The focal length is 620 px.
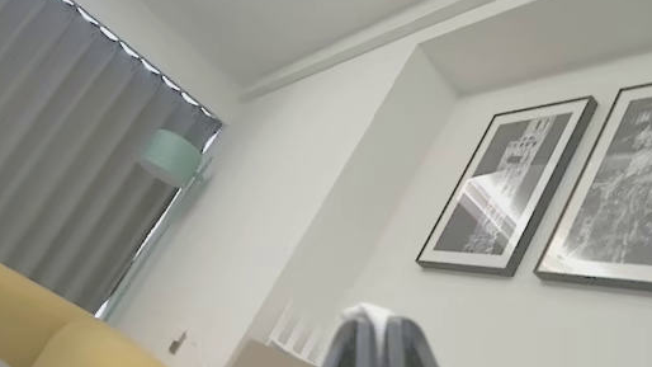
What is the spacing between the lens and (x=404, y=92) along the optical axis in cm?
245.8

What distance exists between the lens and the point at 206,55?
4153 mm

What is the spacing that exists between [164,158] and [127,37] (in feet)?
3.114

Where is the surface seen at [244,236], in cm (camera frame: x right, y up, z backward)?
(-34.1, -22.8, -264.0)

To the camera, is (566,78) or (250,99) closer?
(566,78)

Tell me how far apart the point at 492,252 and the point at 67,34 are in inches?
118.37

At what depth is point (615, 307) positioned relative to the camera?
1349mm

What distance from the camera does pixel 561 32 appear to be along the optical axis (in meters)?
2.012

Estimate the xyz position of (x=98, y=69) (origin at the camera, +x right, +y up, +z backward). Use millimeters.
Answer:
(-1324, 652, -3876)

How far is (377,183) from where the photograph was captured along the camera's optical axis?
7.749 feet

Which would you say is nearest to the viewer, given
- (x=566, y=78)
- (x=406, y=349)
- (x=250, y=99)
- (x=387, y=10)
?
(x=406, y=349)

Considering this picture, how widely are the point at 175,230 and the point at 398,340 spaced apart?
3541mm

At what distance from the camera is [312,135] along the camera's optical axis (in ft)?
9.061

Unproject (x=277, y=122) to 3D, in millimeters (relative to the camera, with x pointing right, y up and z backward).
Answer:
(-246, 304, -3323)

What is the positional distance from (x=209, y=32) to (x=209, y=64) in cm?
29.9

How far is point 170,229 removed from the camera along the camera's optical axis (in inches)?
142.25

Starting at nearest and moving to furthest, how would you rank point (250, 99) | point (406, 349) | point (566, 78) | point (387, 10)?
point (406, 349)
point (566, 78)
point (387, 10)
point (250, 99)

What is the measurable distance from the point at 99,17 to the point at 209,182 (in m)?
1.186

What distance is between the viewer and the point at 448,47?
94.97 inches

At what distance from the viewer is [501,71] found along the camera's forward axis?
233.4cm

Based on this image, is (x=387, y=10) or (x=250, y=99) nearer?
(x=387, y=10)

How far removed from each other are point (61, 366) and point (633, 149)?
2012 millimetres
